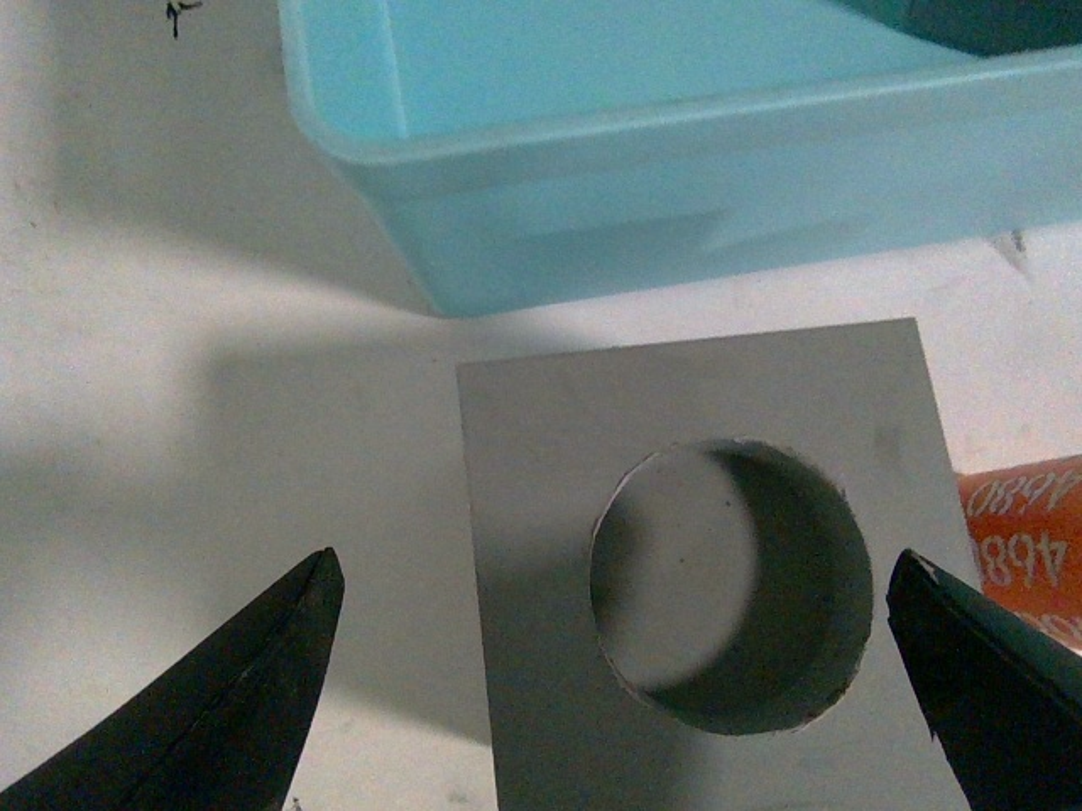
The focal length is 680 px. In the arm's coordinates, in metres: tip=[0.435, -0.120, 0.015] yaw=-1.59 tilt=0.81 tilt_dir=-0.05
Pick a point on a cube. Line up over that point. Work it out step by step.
Cube: pixel (560, 492)
Where the gripper would land: (587, 565)
Gap right in the image ≈ -0.004 m
Gap up in the image ≈ 0.013 m
Image right, in the arm's axes = (cos(yaw), sin(yaw)) = (cos(-1.59), sin(-1.59)) = (-0.019, -1.000)
Image up, in the arm's axes = (-sin(yaw), cos(yaw)) = (1.000, -0.019)
Move = gap right × image right + gap up × image up = -0.004 × (-0.019, -1.000) + 0.013 × (1.000, -0.019) = (0.013, 0.004) m
Goal = tip + move = (0.435, -0.120) + (0.013, 0.004) = (0.448, -0.116) m
Distance to move = √(0.013² + 0.004²) = 0.014 m
Lined up to begin with (within 0.02 m)? 0.014 < 0.02, so yes
